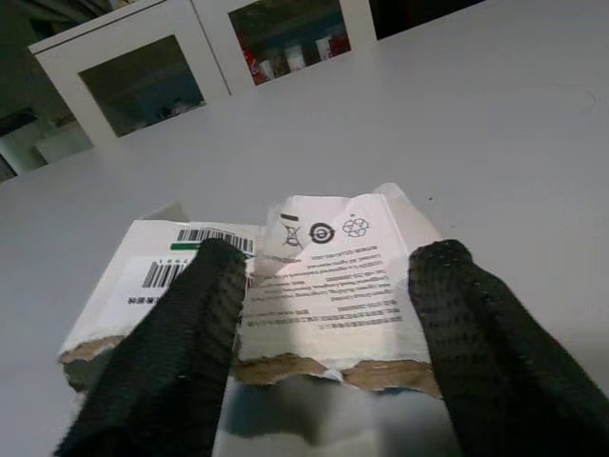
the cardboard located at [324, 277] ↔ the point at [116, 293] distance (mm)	66
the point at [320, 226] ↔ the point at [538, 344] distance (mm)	89
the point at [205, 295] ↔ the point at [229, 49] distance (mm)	903
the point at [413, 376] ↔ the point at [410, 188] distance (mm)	101
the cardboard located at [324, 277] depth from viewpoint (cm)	12.5
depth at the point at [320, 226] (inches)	5.7
